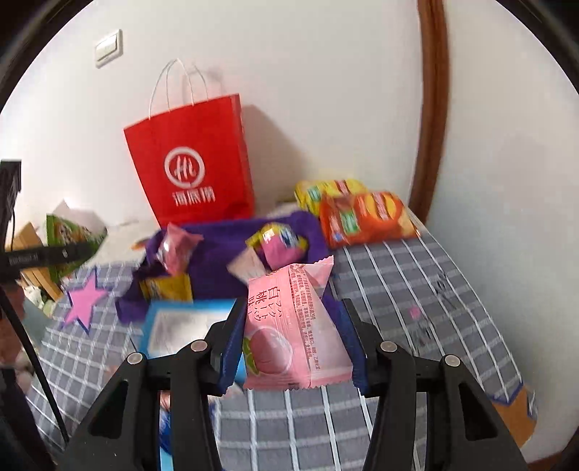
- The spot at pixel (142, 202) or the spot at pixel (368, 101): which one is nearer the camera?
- It looks like the spot at pixel (368, 101) is nearer.
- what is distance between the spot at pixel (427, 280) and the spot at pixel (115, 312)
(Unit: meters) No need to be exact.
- Around 0.56 m, point to point.
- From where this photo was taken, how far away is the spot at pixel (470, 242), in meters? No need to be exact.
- That's 0.43 m.
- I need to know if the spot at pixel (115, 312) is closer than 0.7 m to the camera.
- Yes
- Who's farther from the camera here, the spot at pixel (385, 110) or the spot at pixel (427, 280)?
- I think the spot at pixel (385, 110).
